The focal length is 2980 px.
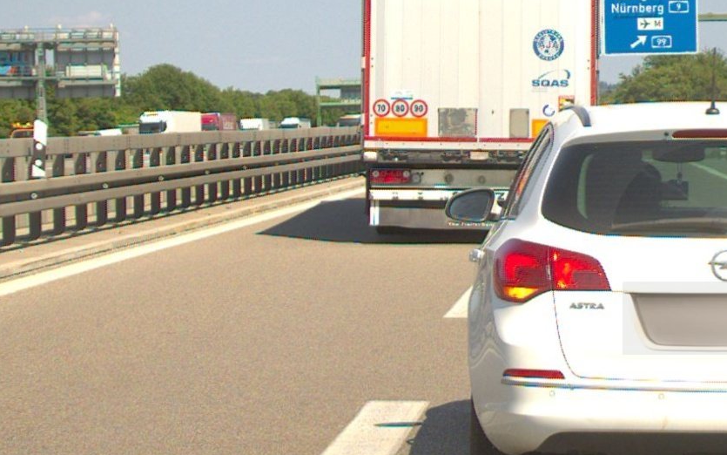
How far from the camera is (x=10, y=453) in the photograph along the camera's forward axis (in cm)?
1268

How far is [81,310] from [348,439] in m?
8.23

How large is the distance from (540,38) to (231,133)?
38.6 ft

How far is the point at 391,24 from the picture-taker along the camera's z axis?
103 feet

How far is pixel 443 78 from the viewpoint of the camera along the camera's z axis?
3146 cm

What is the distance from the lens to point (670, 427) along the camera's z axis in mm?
9338

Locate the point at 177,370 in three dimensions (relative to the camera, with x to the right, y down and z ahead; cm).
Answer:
(-103, 79, 1663)

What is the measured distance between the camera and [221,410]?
14386mm

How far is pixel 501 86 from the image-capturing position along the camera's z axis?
3143 cm

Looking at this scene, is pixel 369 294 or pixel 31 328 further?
pixel 369 294

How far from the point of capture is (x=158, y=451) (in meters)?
12.8

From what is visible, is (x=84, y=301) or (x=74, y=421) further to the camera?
(x=84, y=301)

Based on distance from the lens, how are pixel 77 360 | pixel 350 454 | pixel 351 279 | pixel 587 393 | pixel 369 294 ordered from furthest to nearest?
pixel 351 279 → pixel 369 294 → pixel 77 360 → pixel 350 454 → pixel 587 393

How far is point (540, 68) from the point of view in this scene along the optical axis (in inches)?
1237

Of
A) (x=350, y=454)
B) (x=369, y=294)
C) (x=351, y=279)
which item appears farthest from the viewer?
(x=351, y=279)

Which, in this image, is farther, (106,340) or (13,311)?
(13,311)

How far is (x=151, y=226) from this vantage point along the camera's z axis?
34.3 meters

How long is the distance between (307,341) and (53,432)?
531 cm

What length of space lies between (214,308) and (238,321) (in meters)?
1.12

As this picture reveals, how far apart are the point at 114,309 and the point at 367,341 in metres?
3.23

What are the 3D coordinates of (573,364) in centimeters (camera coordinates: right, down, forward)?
(69, 45, 987)

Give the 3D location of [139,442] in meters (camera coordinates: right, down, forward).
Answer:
(-0.98, 0.93, 13.15)

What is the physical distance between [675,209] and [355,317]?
436 inches
